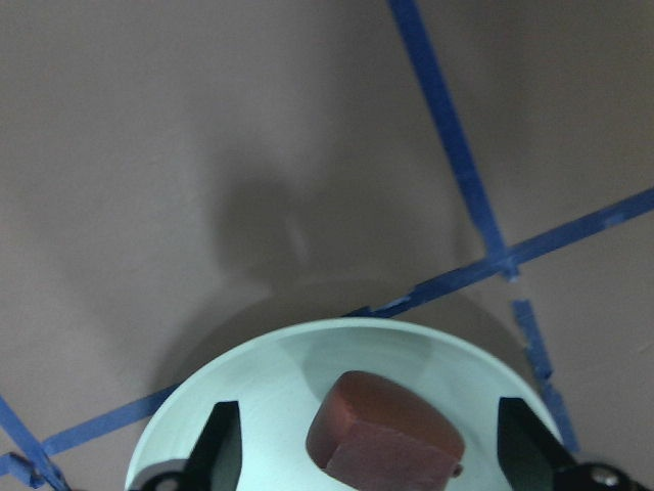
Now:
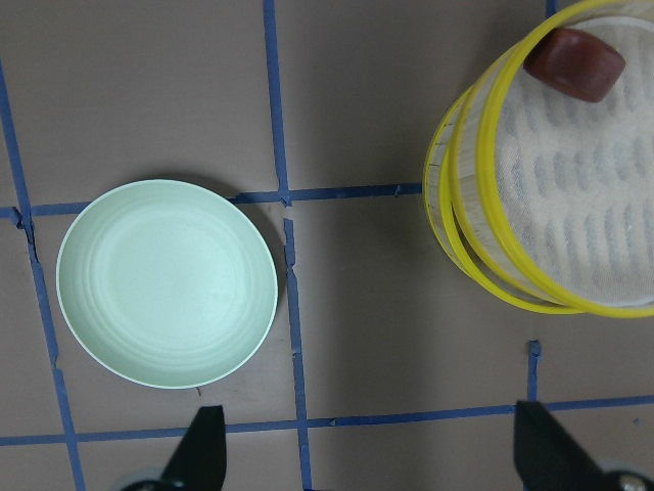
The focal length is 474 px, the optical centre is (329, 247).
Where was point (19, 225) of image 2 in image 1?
[32, 480]
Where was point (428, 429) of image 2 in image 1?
out of view
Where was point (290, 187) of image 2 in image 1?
[509, 240]
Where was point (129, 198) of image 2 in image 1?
[212, 383]
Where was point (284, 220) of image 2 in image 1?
[511, 304]
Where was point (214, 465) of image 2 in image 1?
on the gripper
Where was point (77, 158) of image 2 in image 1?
[81, 333]
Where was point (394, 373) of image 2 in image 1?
out of view
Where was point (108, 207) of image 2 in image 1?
[179, 413]
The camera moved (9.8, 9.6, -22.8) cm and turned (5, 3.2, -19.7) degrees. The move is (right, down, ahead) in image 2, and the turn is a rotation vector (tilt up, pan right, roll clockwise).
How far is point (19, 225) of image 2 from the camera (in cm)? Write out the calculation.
Same point in image 1: (32, 480)
Lens distortion: small
With the camera's turn undone = (32, 480) rotated by (-5, -3.2, 19.7) degrees = (-93, 414)
Shift in y = 414 - 225 = 189 px
Pixels from centre = 414 - 247 = 167 px
Depth = (focal length × move down - pixels from centre × move ahead) / shift = (474 × 9.6 - 167 × (-22.8)) / 189 = (4550.4 - (-3807.6)) / 189 = 8358 / 189 = 44.2 cm
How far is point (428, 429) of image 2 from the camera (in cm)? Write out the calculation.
Same point in image 1: out of view, so can't triangulate
Estimated depth ≈ 50.0 cm
